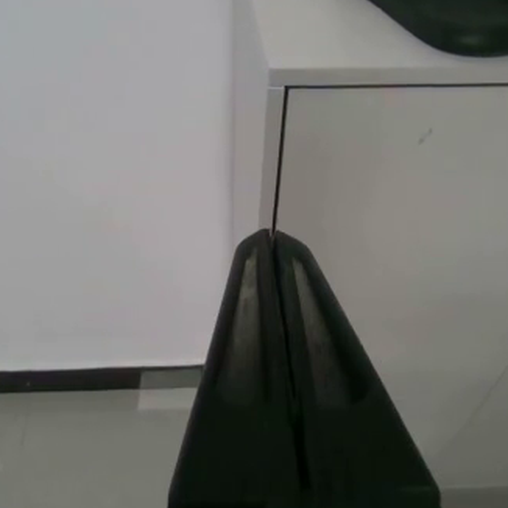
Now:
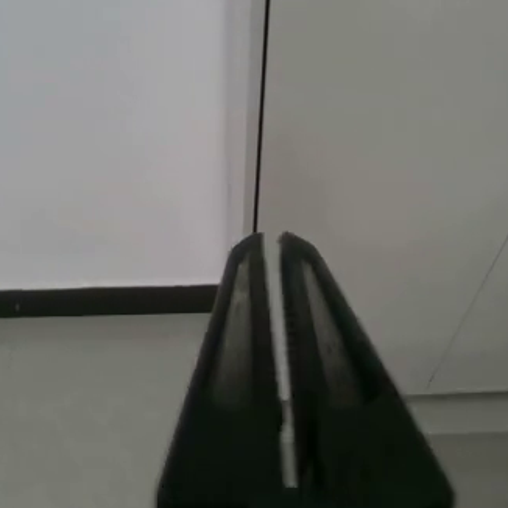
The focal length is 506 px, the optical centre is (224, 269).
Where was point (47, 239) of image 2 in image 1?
[57, 329]
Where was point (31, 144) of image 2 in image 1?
[43, 253]
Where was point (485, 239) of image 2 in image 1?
[472, 389]
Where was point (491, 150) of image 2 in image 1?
[477, 332]
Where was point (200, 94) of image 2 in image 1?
[204, 212]
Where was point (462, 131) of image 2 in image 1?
[449, 322]
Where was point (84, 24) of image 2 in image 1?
[94, 157]
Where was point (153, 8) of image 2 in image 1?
[160, 144]
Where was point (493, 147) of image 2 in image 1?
[478, 331]
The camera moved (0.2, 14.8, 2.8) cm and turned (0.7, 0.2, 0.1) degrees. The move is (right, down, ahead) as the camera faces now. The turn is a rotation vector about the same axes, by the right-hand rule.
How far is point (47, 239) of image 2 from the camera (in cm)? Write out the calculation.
Match in image 1: (57, 329)
Lens distortion: small
Without the rotation = (57, 329) rotated by (-0.7, -0.2, -0.1) degrees = (55, 336)
Shift in y = 336 - 239 = 97 px
Pixels from centre = 336 - 269 = 67 px
Depth = (focal length * move down - pixels from centre * move ahead) / shift = (506 * 14.8 - 67 * 2.8) / 97 = (7488.8 - 187.6) / 97 = 7301.2 / 97 = 75.3 cm
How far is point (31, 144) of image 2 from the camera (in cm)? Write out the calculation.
Match in image 1: (43, 253)
Lens distortion: small
Without the rotation = (43, 253) rotated by (-0.7, -0.2, -0.1) degrees = (41, 259)
Shift in y = 259 - 144 = 115 px
Pixels from centre = 259 - 269 = -10 px
Depth = (focal length * move down - pixels from centre * move ahead) / shift = (506 * 14.8 - (-10) * 2.8) / 115 = (7488.8 - (-28)) / 115 = 7516.8 / 115 = 65.4 cm
